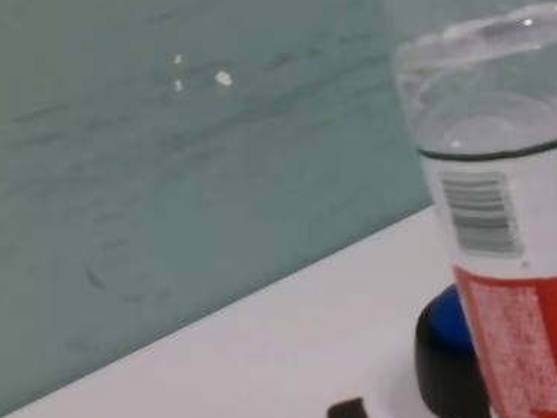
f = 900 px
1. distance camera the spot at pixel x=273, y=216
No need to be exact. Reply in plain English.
The z-distance from the camera to the spot at pixel x=273, y=216 is 21 inches.
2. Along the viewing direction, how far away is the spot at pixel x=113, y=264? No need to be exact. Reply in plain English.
The spot at pixel x=113, y=264 sits 20 inches from the camera.
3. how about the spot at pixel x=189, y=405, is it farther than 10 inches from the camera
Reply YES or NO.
YES
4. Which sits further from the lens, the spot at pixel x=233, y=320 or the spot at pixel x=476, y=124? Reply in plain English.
Of the pair the spot at pixel x=476, y=124 and the spot at pixel x=233, y=320, the one farther out is the spot at pixel x=233, y=320.
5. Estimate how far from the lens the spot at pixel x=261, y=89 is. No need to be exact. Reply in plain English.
The scene depth at the spot at pixel x=261, y=89 is 21 inches.
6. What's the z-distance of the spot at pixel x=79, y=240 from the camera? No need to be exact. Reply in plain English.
The distance between the lens and the spot at pixel x=79, y=240 is 19 inches.
